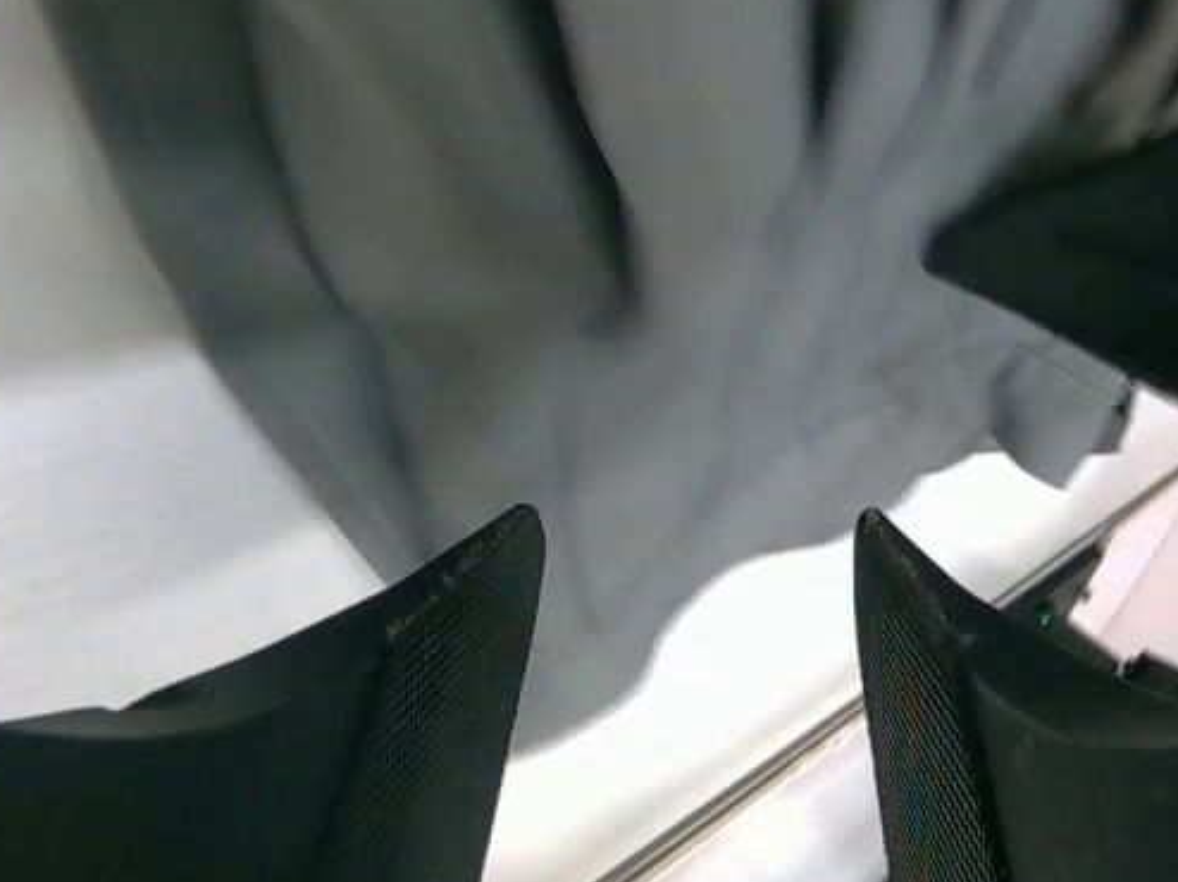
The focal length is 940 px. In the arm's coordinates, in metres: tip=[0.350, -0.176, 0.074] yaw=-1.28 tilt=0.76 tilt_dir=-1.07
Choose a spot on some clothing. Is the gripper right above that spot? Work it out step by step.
Clothing: pixel (542, 156)
Where the gripper would land: (514, 368)
Error right in the picture: about 0.014 m
Error up in the picture: about 0.037 m
Picture right, in the arm's axes = (cos(yaw), sin(yaw)) = (cos(-1.28), sin(-1.28)) = (0.287, -0.958)
Picture up, in the arm's axes = (-sin(yaw), cos(yaw)) = (0.958, 0.287)
Move = error right * picture right + error up * picture up = 0.014 * (0.287, -0.958) + 0.037 * (0.958, 0.287) = (0.039, -0.003) m
Target = tip + move = (0.350, -0.176) + (0.039, -0.003) = (0.389, -0.179) m
Length of the move = sqrt(0.039^2 + (-0.003)^2) = 0.039 m
Lined up (within 0.02 m)? 0.039 >= 0.02, so no
